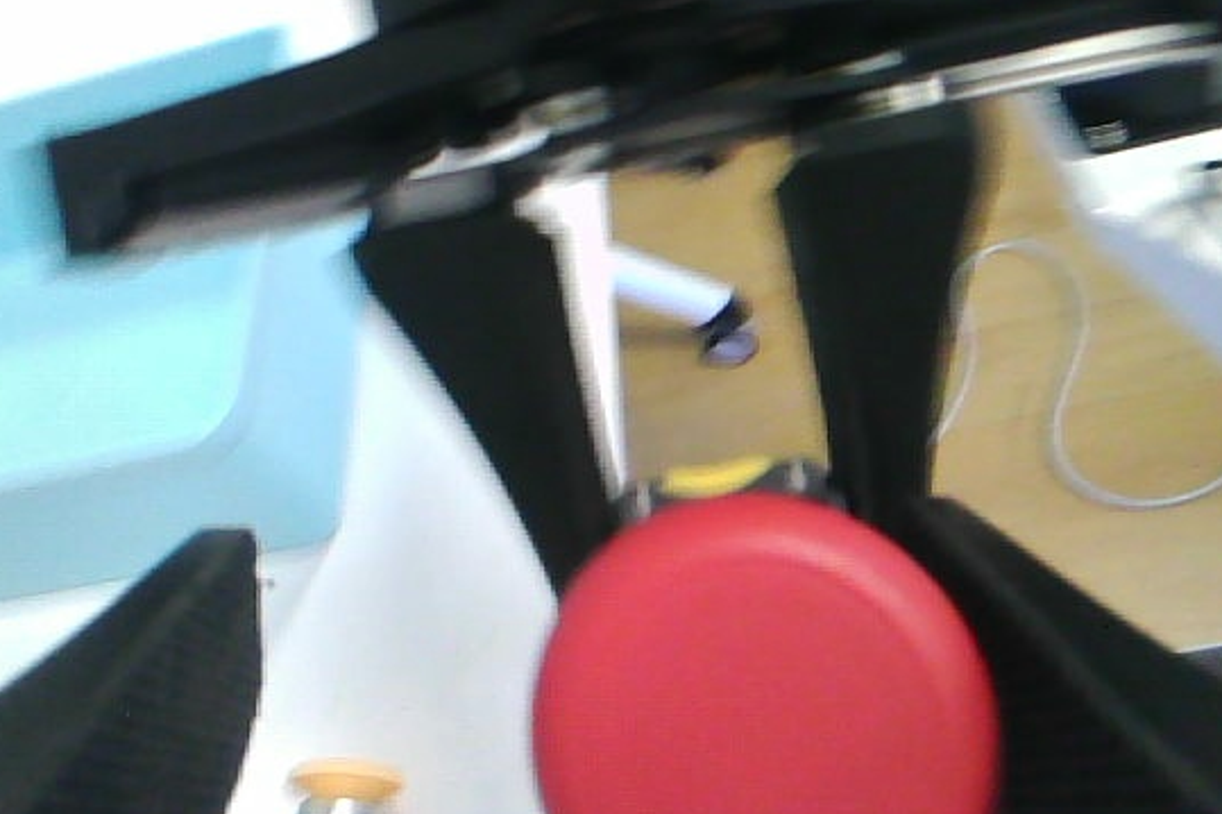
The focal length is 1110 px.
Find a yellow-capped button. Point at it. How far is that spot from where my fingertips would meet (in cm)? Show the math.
Where the fingertips would meet: at (598, 571), depth ≈ 11.6 cm
Yellow-capped button: at (345, 801), depth ≈ 32.3 cm
Forward = object depth − fingertip depth = 32.3 − 11.6 = 20.7 cm
Right of the fingertips ≈ -7.3 cm
Down from the fingertips ≈ 12.4 cm
Straight-line distance = √(forward² + right² + down²) = √(20.7² + (-7.3)² + 12.4²) = 25.2 cm
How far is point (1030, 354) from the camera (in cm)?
124.3
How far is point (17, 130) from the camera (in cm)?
54.8
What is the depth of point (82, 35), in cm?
72.7
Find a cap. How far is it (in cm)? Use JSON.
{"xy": [765, 674], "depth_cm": 8.7}
